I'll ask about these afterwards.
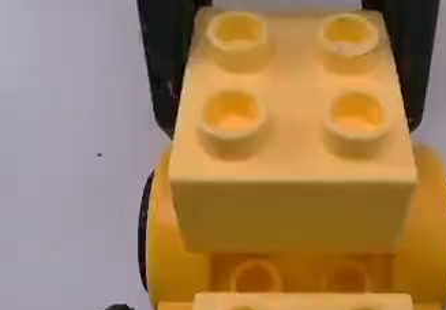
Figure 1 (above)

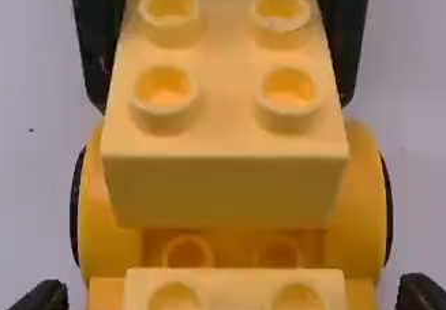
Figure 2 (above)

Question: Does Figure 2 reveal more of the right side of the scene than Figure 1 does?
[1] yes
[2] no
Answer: 1

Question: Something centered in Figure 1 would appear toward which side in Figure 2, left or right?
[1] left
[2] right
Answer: 1

